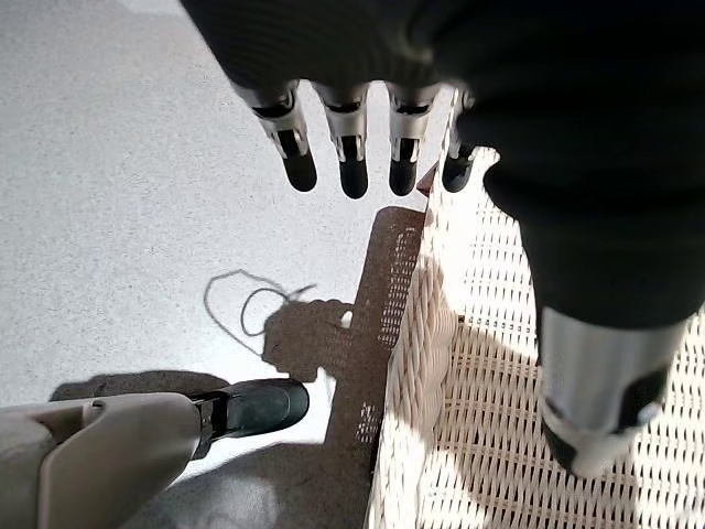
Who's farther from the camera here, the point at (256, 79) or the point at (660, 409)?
point at (660, 409)
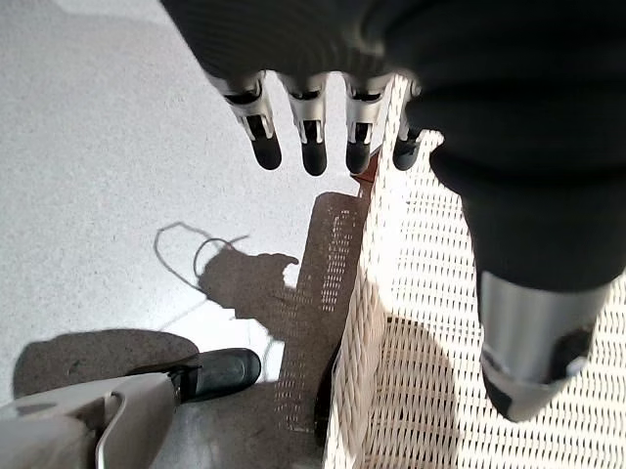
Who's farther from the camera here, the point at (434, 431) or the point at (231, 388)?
point at (231, 388)
